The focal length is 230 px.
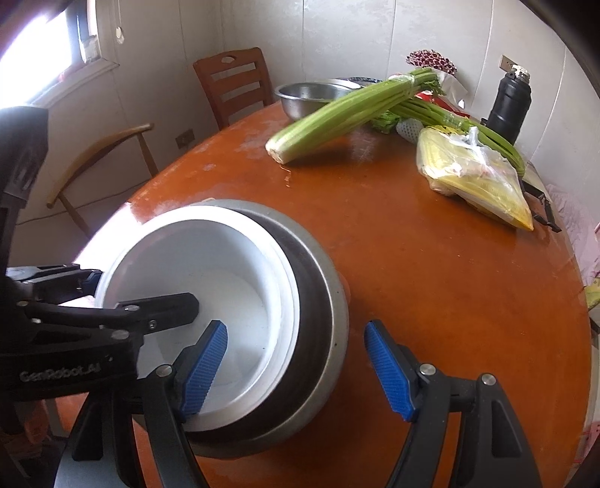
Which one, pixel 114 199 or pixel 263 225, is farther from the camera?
pixel 114 199

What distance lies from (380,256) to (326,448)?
0.573ft

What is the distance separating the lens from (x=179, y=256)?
12.5 centimetres

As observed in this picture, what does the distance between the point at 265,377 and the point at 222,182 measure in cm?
26.6

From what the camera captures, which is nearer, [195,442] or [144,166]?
[195,442]

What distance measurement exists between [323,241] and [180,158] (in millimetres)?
295

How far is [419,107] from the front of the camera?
12.40 inches

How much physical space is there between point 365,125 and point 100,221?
1.00 metres

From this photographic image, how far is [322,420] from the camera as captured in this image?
0.443 ft

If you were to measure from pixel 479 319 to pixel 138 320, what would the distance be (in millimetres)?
272

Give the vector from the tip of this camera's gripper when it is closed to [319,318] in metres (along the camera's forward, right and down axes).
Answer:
(-0.028, 0.009, -0.011)

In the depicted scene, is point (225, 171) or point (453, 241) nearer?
point (453, 241)

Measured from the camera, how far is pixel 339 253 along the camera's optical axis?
216 mm

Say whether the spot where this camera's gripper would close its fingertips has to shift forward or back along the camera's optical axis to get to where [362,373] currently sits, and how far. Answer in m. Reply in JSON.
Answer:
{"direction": "forward", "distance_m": 0.025}

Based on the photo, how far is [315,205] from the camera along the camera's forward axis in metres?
0.25

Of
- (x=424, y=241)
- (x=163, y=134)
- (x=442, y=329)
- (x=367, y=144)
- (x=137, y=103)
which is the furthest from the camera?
(x=163, y=134)

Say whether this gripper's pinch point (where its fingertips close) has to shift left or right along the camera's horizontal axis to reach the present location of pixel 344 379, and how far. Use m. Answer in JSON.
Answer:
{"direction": "right", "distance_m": 0.034}

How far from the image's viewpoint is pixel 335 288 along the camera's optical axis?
4.26 inches

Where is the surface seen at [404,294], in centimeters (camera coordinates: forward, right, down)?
(19.0, 9.7, 2.9)

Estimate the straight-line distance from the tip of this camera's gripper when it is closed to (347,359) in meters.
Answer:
0.06

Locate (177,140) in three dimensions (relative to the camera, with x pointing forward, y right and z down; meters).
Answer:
(0.932, -0.603, -0.616)

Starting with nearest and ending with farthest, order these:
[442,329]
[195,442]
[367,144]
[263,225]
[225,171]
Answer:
[195,442] → [263,225] → [442,329] → [225,171] → [367,144]

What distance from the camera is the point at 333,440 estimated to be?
0.13 meters

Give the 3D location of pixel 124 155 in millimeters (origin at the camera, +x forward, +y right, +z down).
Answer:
(671, -707, -437)

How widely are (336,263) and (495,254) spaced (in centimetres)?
22.2

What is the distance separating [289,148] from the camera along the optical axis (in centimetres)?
26.9

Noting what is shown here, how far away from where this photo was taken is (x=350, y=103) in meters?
0.26
